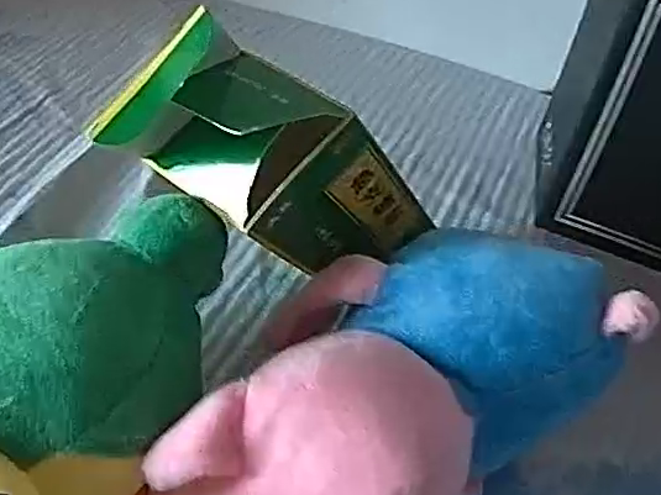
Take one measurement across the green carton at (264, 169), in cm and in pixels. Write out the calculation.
Real size ≈ 4.7 cm
Endpoints: (229, 220), (320, 91)
Size in the image = √((320 − 229)² + (220 − 91)²) = 158 px
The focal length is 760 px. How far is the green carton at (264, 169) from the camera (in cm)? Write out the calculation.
Depth = focal length × real size / size in the image = 760 × 4.7 / 158 = 22.6 cm
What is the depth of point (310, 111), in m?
0.22
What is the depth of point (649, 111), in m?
0.34
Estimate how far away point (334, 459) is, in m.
0.18
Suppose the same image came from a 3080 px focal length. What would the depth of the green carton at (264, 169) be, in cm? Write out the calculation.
Depth = focal length × real size / size in the image = 3080 × 4.7 / 158 = 91.6 cm
